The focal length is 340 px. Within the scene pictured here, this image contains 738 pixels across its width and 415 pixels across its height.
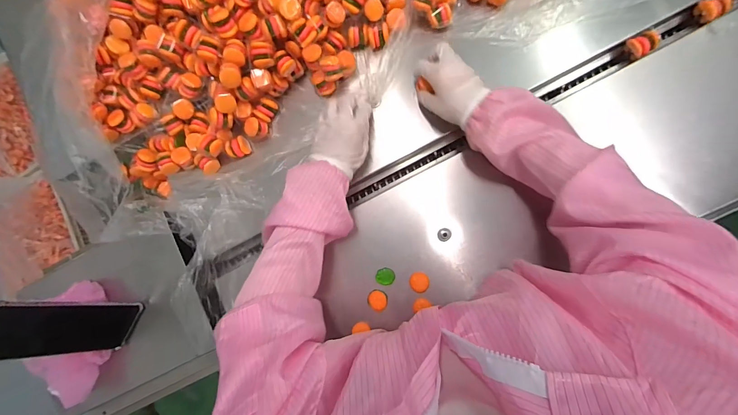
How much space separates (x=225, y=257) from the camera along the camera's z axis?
52.0 centimetres

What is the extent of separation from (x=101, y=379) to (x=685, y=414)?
69.5 centimetres

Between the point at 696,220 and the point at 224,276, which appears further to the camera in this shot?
the point at 224,276

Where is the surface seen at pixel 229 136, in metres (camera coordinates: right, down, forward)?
(-0.226, -0.116, 0.545)

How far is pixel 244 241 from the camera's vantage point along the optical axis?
0.542 metres

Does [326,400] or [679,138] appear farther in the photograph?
[679,138]

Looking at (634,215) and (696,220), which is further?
(634,215)

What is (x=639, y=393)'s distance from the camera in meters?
0.201

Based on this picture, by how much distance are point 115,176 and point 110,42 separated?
8.00 inches

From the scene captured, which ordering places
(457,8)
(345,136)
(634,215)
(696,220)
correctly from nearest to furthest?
1. (696,220)
2. (634,215)
3. (345,136)
4. (457,8)

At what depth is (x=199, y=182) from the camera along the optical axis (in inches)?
21.96

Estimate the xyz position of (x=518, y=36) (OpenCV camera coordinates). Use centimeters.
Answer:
(21.9, -25.1, 49.2)

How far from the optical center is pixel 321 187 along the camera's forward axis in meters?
0.424

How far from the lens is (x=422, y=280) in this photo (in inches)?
19.40

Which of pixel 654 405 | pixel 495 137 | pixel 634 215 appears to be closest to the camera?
pixel 654 405

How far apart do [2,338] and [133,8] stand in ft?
1.550

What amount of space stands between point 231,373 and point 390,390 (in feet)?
0.485

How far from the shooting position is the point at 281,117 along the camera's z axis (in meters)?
0.549

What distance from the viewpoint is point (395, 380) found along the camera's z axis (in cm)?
29.5

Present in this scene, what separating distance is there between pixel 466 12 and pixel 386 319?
0.487 meters

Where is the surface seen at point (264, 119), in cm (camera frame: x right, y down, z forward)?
(-16.7, -14.0, 53.4)

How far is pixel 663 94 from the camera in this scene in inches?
20.79

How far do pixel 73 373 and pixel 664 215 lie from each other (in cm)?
76.3
